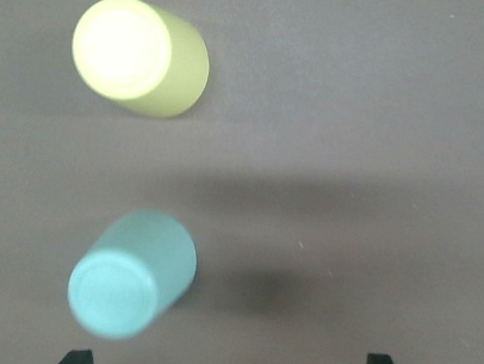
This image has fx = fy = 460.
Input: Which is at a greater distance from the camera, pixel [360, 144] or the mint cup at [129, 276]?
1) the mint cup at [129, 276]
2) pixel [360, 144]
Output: 2
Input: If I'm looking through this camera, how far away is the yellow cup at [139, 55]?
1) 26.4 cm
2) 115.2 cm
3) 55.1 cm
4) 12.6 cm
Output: 1
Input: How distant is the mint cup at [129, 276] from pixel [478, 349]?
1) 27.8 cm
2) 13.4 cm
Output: 1
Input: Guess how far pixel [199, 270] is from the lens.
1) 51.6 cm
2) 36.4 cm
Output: 2
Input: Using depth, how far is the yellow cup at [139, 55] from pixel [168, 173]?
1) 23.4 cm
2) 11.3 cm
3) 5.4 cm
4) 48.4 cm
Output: 2
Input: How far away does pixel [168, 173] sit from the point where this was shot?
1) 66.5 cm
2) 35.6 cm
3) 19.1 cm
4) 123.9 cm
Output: 2
